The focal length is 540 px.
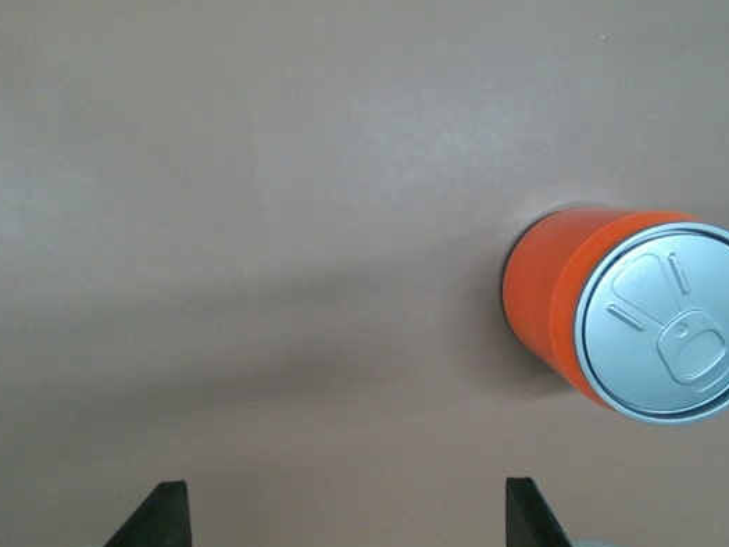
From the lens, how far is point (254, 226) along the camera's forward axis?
2.010ft

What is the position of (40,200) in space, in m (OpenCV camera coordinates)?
(-0.361, -0.081, 0.612)

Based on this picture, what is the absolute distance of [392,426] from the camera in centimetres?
64.1

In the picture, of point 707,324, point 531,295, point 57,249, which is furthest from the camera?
point 57,249

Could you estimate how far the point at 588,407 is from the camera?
63.4cm

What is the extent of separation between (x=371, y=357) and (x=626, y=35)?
45.5cm

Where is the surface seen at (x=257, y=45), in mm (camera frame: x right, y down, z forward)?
(-114, -245, 587)

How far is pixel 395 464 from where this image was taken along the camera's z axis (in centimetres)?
64.7

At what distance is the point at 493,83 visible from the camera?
58.7 cm

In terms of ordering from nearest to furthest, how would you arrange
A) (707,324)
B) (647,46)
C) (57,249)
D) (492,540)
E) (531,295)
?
(707,324)
(531,295)
(647,46)
(57,249)
(492,540)

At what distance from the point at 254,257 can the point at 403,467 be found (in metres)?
0.31

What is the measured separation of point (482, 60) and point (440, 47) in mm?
47

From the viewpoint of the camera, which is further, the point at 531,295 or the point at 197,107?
the point at 197,107

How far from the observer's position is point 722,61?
1.897 feet

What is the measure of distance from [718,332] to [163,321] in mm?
558

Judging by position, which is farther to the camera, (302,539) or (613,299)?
(302,539)

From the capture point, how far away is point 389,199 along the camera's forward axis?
1.987 ft

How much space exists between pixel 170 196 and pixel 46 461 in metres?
0.36

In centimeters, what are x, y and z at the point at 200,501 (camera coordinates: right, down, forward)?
(-20.2, 28.2, 65.7)

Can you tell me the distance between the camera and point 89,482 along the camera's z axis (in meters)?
0.66

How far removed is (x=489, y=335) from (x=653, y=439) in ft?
0.81

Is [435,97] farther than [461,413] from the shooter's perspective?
No

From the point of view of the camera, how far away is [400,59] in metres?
0.58
